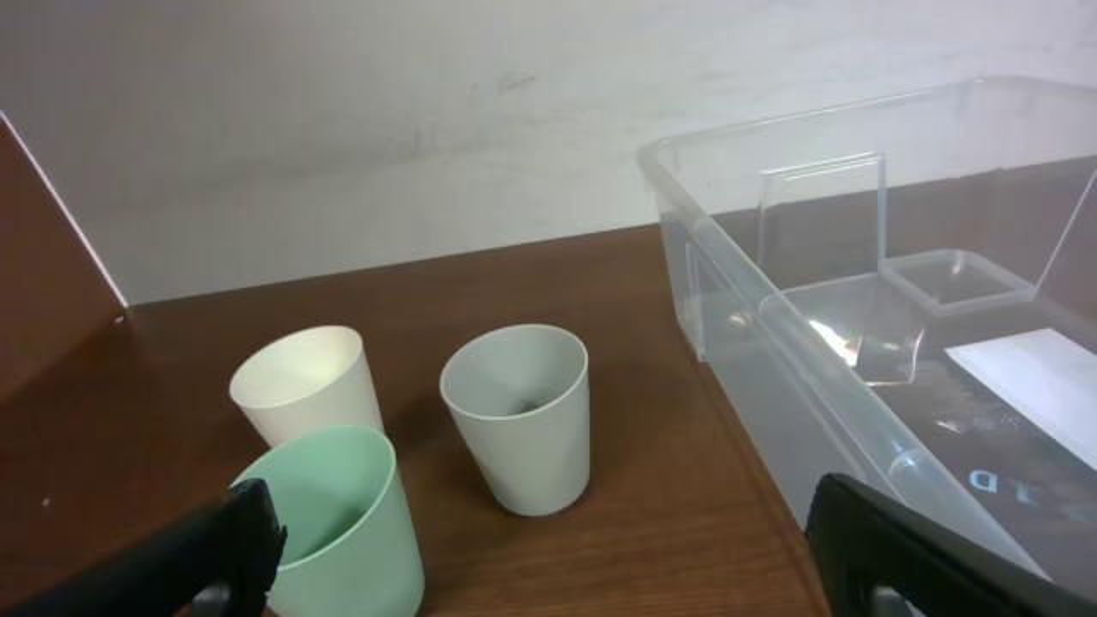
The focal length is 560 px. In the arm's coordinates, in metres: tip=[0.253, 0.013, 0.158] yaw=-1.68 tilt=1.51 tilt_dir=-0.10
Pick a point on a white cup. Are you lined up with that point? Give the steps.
White cup: at (516, 395)
Spot straight below the gripper: below the image
Offset right in the image ≈ -0.041 m
Offset up in the image ≈ 0.197 m
Image right, in the arm's axes = (cos(yaw), sin(yaw)) = (cos(-1.68), sin(-1.68)) = (-0.109, -0.994)
Image up, in the arm's axes = (-sin(yaw), cos(yaw)) = (0.994, -0.109)
Move = offset right * image right + offset up * image up = -0.041 * (-0.109, -0.994) + 0.197 * (0.994, -0.109) = (0.200, 0.019) m
Goal = tip + move = (0.253, 0.013) + (0.200, 0.019) = (0.453, 0.032) m
Distance to move = sqrt(0.200^2 + 0.019^2) = 0.201 m
Lined up (within 0.02 m)? 0.201 >= 0.02, so no
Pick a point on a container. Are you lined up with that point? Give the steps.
Container: at (881, 221)
Spot straight below the gripper: below the image
Offset right in the image ≈ 0.240 m
Offset up in the image ≈ 0.341 m
Image right, in the arm's axes = (cos(yaw), sin(yaw)) = (cos(-1.68), sin(-1.68)) = (-0.109, -0.994)
Image up, in the arm's axes = (-sin(yaw), cos(yaw)) = (0.994, -0.109)
Move = offset right * image right + offset up * image up = 0.240 * (-0.109, -0.994) + 0.341 * (0.994, -0.109) = (0.313, -0.276) m
Goal = tip + move = (0.253, 0.013) + (0.313, -0.276) = (0.566, -0.263) m
Distance to move = sqrt(0.313^2 + (-0.276)^2) = 0.417 m
Lined up (within 0.02 m)? 0.417 >= 0.02, so no
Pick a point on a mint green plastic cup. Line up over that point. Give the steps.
Mint green plastic cup: at (352, 566)
Spot straight below the gripper: below the image
Offset right in the image ≈ -0.094 m
Offset up in the image ≈ 0.070 m
Image right, in the arm's axes = (cos(yaw), sin(yaw)) = (cos(-1.68), sin(-1.68)) = (-0.109, -0.994)
Image up, in the arm's axes = (-sin(yaw), cos(yaw)) = (0.994, -0.109)
Move = offset right * image right + offset up * image up = -0.094 * (-0.109, -0.994) + 0.070 * (0.994, -0.109) = (0.080, 0.086) m
Goal = tip + move = (0.253, 0.013) + (0.080, 0.086) = (0.333, 0.099) m
Distance to move = sqrt(0.080^2 + 0.086^2) = 0.117 m
Lined up to begin with (within 0.02 m)? 0.117 >= 0.02, so no
